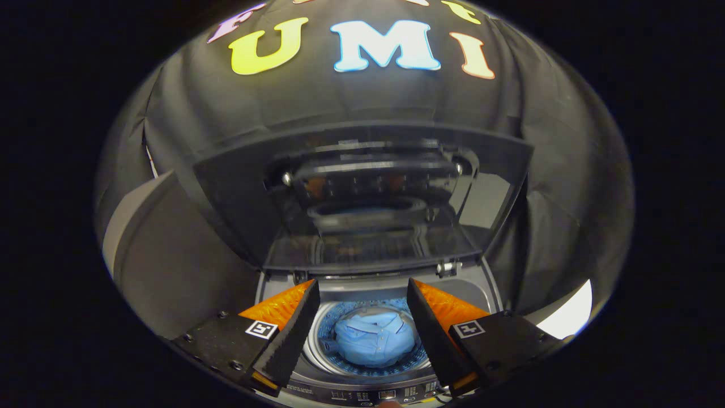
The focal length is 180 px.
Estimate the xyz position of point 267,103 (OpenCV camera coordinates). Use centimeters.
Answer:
(-35.3, -41.5, 46.6)

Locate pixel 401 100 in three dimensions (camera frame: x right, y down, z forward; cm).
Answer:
(11.4, -40.7, 50.3)

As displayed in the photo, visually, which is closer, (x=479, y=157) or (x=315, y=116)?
(x=479, y=157)

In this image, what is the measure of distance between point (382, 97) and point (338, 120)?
0.173 m

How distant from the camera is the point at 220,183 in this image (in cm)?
13.9

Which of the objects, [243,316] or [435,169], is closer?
[243,316]

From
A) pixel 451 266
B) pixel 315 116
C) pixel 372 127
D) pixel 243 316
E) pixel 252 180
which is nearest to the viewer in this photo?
pixel 243 316

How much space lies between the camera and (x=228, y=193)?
149mm

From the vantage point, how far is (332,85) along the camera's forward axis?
1.516ft

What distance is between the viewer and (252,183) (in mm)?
148

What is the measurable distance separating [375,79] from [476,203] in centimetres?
55.6

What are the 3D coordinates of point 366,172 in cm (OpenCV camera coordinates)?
(-0.1, -3.3, 15.4)

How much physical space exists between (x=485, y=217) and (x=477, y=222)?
11 mm

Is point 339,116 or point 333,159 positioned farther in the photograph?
point 339,116

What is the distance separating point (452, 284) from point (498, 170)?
0.173 metres

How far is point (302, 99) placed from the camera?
1.582 ft

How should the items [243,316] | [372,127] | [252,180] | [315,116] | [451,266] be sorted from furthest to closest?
[315,116] → [451,266] → [252,180] → [372,127] → [243,316]

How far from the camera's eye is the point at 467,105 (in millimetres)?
504

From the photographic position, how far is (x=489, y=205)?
174 millimetres

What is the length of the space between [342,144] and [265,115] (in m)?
0.591

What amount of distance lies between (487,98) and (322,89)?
0.632 metres

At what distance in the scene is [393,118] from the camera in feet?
1.801

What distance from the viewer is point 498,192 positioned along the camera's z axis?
0.532 ft
